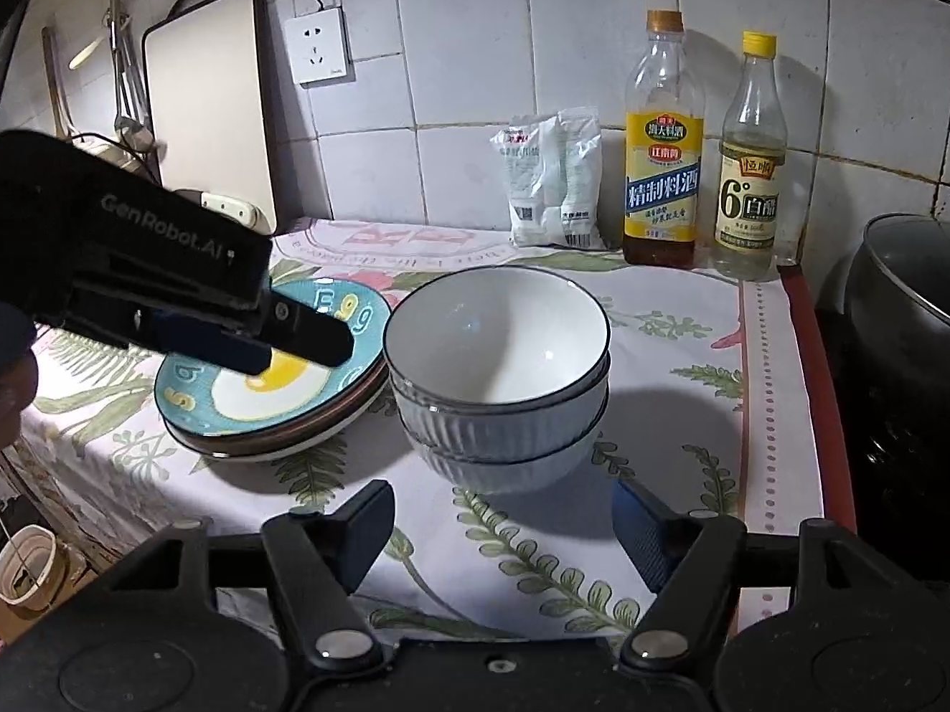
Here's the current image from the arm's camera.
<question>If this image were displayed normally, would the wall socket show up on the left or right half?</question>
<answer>left</answer>
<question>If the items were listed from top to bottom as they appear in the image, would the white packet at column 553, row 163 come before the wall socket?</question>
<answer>no</answer>
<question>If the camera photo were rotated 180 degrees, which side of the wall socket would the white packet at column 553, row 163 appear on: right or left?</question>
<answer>left</answer>
